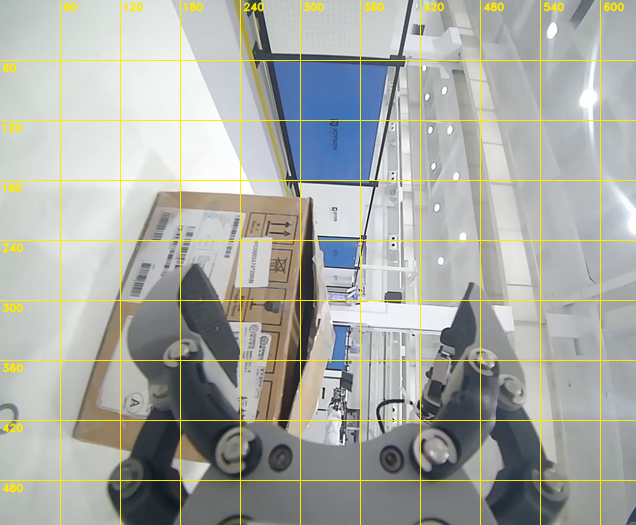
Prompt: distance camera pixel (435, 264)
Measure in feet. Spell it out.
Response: Twenty feet.

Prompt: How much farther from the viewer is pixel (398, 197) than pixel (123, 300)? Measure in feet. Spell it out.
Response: Twenty-one feet.

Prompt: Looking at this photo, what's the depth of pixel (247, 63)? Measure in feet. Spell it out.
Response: Six feet.

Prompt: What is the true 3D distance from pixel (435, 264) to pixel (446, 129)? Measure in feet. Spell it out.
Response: Eleven feet.

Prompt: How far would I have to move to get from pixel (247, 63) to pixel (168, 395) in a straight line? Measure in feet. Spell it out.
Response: Eight feet.

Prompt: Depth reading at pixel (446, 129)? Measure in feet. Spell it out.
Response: Twenty feet.

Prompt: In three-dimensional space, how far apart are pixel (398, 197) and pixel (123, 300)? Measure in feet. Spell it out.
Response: Twenty-three feet.

